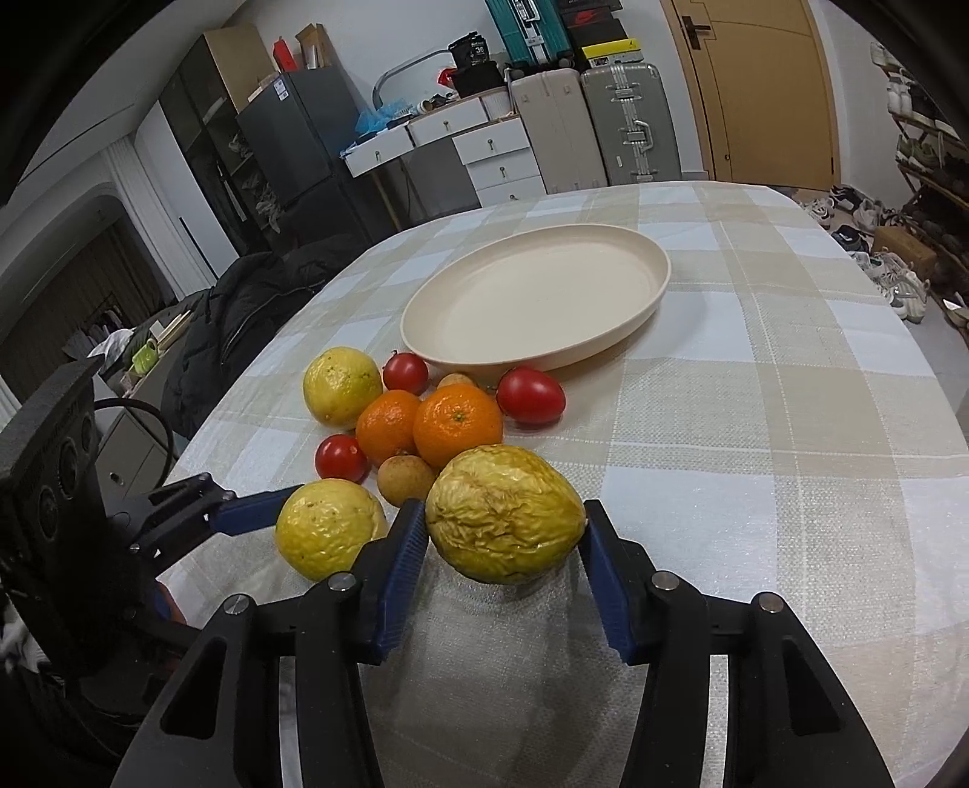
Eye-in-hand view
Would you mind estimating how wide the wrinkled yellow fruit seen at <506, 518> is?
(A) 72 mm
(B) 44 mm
B
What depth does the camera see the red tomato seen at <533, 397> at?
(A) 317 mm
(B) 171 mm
B
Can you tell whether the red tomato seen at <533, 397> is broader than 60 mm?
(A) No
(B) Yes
A
